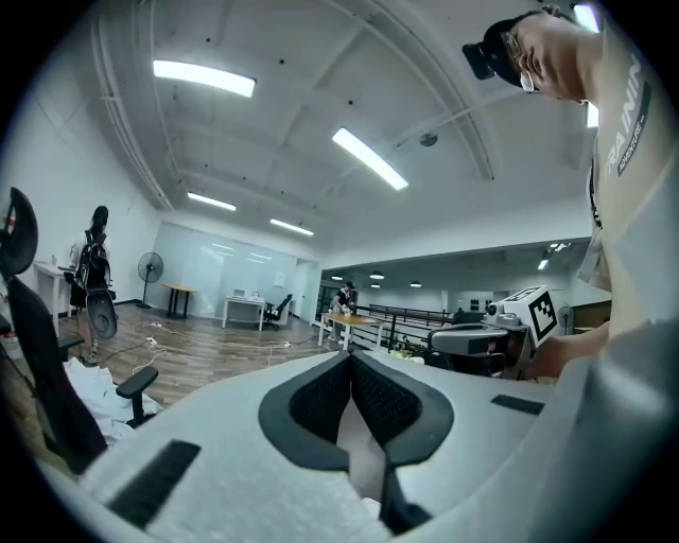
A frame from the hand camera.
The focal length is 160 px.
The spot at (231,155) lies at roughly 8.5 ft from the camera.
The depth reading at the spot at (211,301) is 12.0 ft.
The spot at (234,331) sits 10.3 ft from the camera.
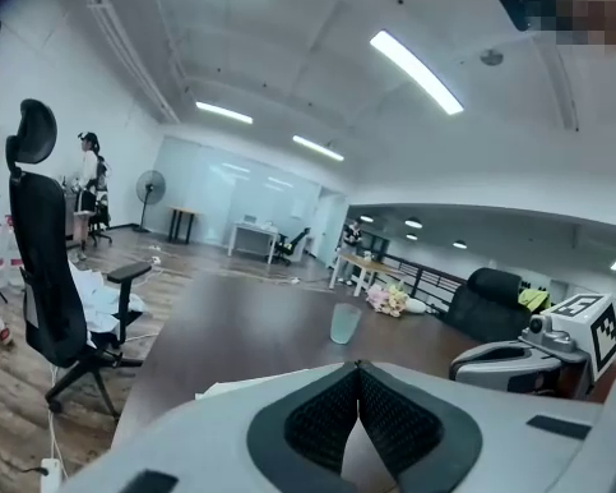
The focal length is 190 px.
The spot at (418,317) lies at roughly 2.8 ft from the camera.
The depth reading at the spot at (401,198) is 12.4 ft.
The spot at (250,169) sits 16.1 ft from the camera.
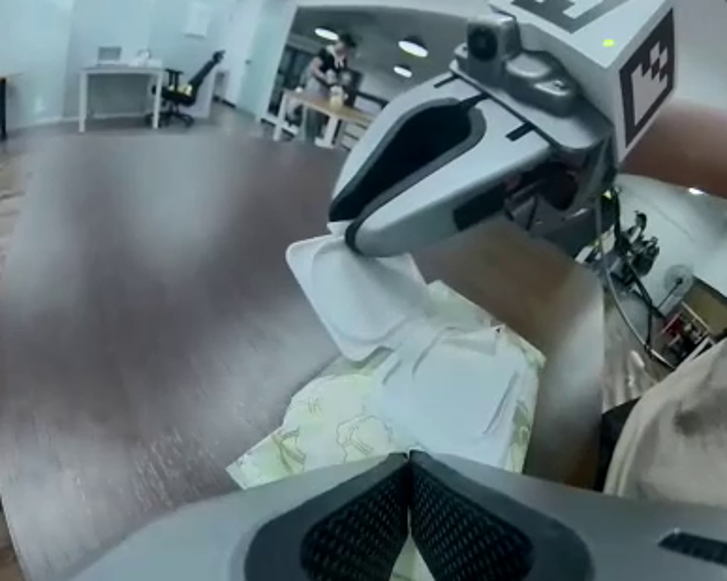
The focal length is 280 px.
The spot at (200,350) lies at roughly 0.5 ft from the camera.
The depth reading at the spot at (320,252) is 0.5 ft.
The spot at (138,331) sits 0.5 ft from the camera.
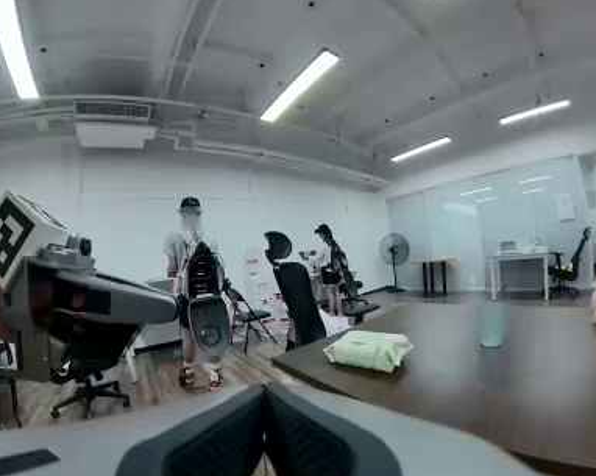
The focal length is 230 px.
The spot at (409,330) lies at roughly 2.3 ft from the camera.
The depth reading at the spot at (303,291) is 4.4 ft.
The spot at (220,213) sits 11.8 ft from the camera.
